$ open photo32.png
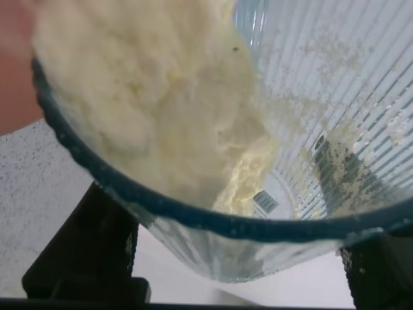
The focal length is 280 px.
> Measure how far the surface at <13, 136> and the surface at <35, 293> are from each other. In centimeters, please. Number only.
19.1
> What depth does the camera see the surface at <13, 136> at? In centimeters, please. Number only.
21.4
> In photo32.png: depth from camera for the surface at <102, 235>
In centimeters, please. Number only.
7.8
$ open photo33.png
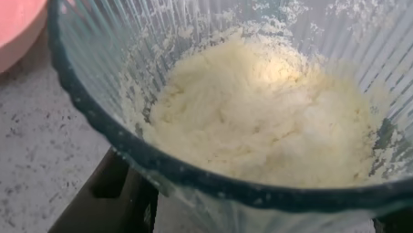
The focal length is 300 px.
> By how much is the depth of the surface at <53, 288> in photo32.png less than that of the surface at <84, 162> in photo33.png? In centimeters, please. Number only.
14.9
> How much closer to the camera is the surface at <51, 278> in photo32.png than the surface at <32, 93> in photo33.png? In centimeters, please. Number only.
15.0
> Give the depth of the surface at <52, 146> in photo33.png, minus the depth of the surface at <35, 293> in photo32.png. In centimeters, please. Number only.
14.5
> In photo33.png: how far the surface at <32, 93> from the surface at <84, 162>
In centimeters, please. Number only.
5.9
